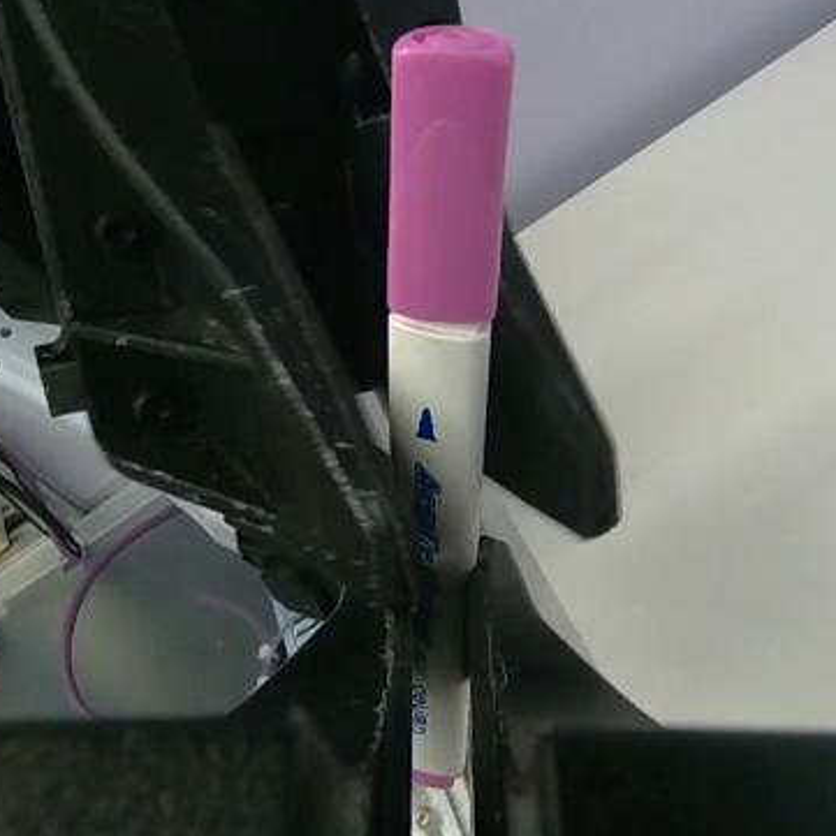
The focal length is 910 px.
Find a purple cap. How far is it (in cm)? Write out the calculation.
Pixel: (455, 72)
Edges: (436, 319), (455, 26)
Size in the image = sqrt((455 - 436)**2 + (319 - 26)**2) = 294 px
True size ~ 3.1 cm
Depth = focal length * true size / size in the image = 910 * 3.1 / 294 = 9.6 cm
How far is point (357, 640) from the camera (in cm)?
10.0
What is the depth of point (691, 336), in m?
0.600
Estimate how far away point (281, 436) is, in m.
0.122
